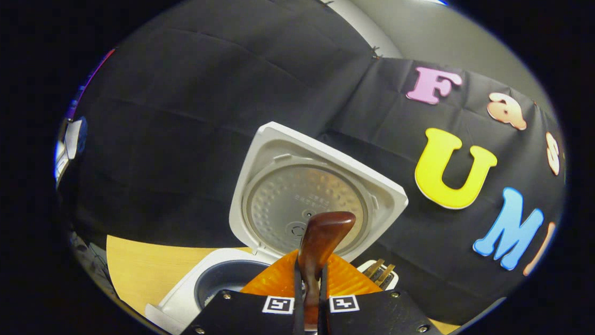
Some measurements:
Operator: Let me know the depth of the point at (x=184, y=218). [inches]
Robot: about 30.6 in
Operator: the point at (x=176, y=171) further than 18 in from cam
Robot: yes
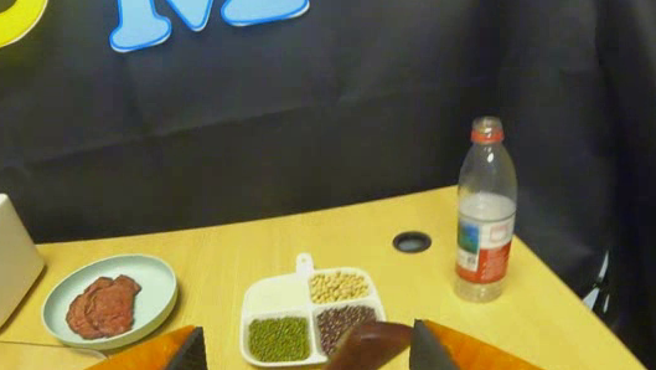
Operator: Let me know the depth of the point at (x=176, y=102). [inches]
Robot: about 25.4 in
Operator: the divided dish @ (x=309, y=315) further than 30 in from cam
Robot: no
